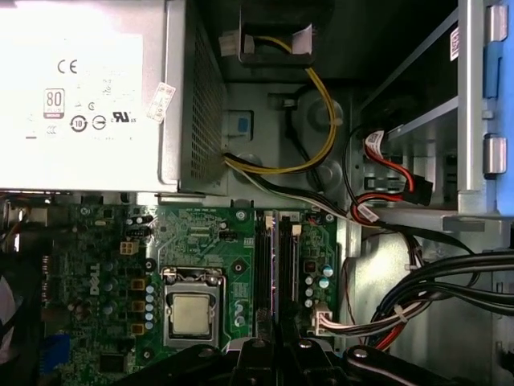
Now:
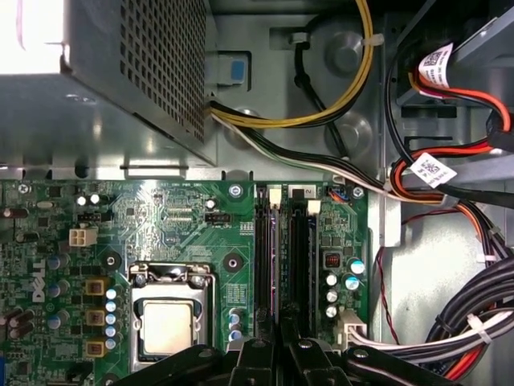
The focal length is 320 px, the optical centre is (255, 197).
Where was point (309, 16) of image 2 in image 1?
[297, 85]
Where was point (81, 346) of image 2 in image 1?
[126, 327]
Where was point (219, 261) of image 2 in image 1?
[228, 266]
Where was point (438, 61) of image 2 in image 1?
[376, 140]
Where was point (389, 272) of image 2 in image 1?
[352, 275]
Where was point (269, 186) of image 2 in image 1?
[265, 212]
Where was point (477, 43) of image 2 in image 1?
[397, 134]
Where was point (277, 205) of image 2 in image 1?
[271, 228]
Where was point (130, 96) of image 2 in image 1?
[194, 185]
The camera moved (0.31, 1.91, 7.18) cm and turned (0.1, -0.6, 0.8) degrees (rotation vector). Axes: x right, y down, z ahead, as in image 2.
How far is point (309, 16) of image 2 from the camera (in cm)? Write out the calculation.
In image 1: (297, 85)
Lens distortion: small
Corrected for the turn = (297, 85) rotated by (-0.1, 0.6, -0.8) degrees = (299, 85)
Disparity in y = 85 − 16 = 69 px
Pixels from centre = 85 − 197 = -112 px
Depth = (focal length × move down − pixels from centre × move ahead) ÷ disparity = (320 × 1.91 − (-112) × 7.18) ÷ 69 = (611.2 − (-804.16)) ÷ 69 = 1415.36 ÷ 69 = 20.5 cm
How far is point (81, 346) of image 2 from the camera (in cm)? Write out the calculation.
In image 1: (126, 327)
Lens distortion: small
Corrected for the turn = (126, 327) rotated by (-0.1, 0.6, -0.8) degrees = (132, 329)
Disparity in x = 132 − 81 = 51 px
Pixels from centre = 132 − 255 = -123 px
Depth = (focal length × move right − pixels from centre × move ahead) ÷ disparity = (320 × 0.31 − (-123) × 7.18) ÷ 51 = (99.2 − (-883.14)) ÷ 51 = 982.34 ÷ 51 = 19.3 cm
